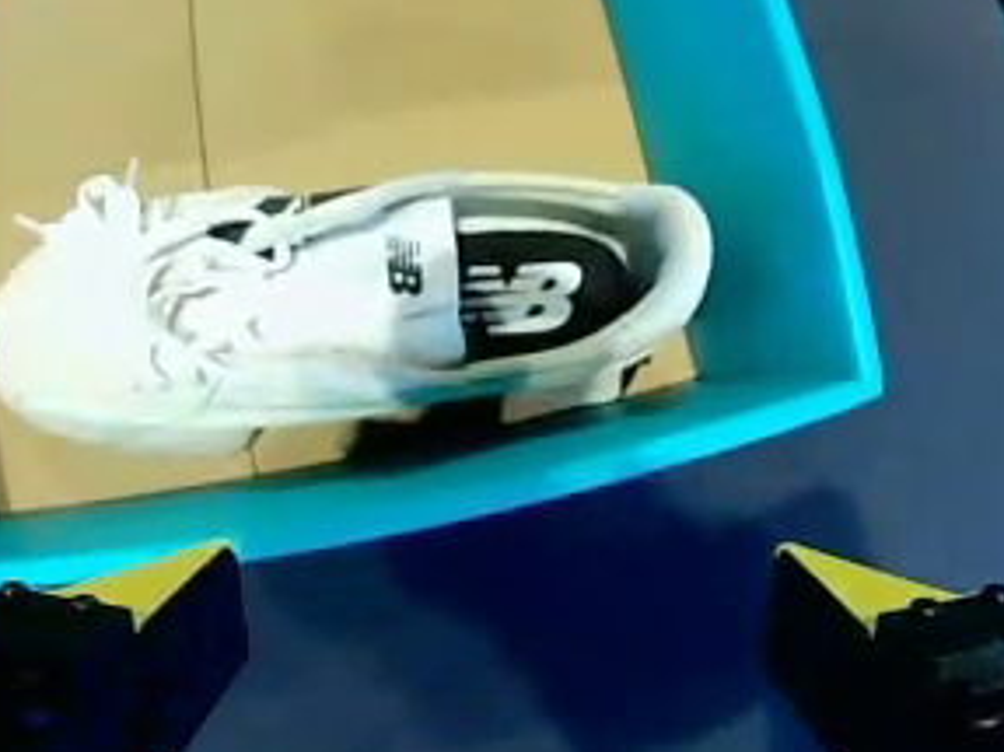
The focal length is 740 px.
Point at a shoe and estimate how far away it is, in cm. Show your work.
Pixel: (190, 323)
Opposite edges: (343, 194), (345, 422)
Span in the image = √((345 - 343)² + (422 - 194)²) = 228 px
Actual span ≈ 7.7 cm
Depth = focal length × actual span / span in the image = 740 × 7.7 / 228 = 25.0 cm
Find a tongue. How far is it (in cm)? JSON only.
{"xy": [369, 288], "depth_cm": 22.7}
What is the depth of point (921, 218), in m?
0.388
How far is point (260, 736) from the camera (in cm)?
29.6
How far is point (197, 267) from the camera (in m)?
0.234
